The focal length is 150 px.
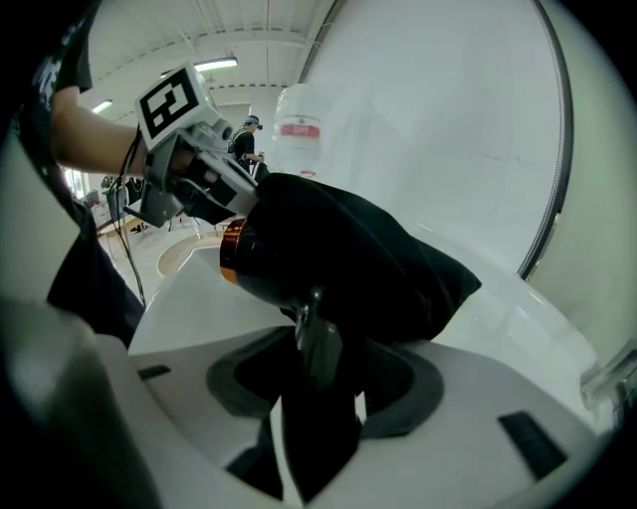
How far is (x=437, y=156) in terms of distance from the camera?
0.28 meters

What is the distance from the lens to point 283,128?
58.1 cm

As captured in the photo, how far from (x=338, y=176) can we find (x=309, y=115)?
1.249ft

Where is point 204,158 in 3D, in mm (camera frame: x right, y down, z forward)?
(-102, -82, 100)

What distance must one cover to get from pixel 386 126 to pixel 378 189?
0.790 feet

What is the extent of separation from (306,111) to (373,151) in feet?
1.23

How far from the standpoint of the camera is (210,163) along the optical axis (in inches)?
4.13

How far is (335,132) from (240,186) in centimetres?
84.7

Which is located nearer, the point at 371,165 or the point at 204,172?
the point at 204,172

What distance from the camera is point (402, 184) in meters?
0.42

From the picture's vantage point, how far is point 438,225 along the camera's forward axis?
317 millimetres

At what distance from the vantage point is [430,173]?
1.041ft

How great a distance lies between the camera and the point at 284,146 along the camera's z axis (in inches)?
24.89

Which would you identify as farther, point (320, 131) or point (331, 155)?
point (331, 155)

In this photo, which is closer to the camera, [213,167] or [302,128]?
[213,167]

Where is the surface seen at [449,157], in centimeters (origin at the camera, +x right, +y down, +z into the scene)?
(30.4, -22.3, 25.6)

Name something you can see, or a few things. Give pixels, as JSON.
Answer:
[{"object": "bag", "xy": [408, 274]}]

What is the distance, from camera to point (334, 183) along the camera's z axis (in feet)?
2.90
